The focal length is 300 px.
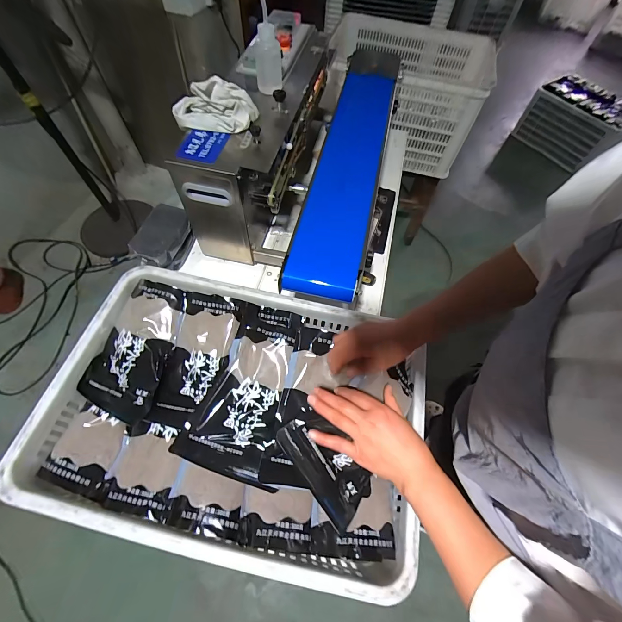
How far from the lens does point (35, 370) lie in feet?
4.247

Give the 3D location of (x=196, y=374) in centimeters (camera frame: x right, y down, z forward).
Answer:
(-19.9, 11.1, 52.8)

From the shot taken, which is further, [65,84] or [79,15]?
[65,84]

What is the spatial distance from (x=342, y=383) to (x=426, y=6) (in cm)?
199.0

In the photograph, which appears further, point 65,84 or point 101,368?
point 65,84

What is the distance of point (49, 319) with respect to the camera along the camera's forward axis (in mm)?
1436

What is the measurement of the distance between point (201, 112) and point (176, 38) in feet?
3.387

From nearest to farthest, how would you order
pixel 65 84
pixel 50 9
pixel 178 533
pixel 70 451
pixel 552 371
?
1. pixel 552 371
2. pixel 178 533
3. pixel 70 451
4. pixel 50 9
5. pixel 65 84

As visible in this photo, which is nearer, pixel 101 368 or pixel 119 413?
pixel 119 413

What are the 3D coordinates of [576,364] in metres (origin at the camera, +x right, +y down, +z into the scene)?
(0.174, 0.035, 0.198)

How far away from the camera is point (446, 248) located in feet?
5.646

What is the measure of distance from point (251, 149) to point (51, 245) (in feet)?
5.318

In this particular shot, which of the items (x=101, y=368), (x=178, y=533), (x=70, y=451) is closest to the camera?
(x=178, y=533)

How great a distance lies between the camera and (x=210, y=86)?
536mm

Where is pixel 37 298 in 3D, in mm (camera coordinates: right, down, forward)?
(-1316, -61, 1459)

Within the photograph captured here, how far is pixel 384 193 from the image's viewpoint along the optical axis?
0.895 m

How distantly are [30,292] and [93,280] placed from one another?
25.9 cm

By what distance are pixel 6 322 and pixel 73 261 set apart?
405 millimetres

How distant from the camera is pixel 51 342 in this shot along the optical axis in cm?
137.7

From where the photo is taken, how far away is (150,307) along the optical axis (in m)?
0.560

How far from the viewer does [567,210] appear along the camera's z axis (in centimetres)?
31.4

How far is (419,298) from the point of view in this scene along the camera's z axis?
5.313 ft

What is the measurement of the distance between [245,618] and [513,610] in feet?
3.405
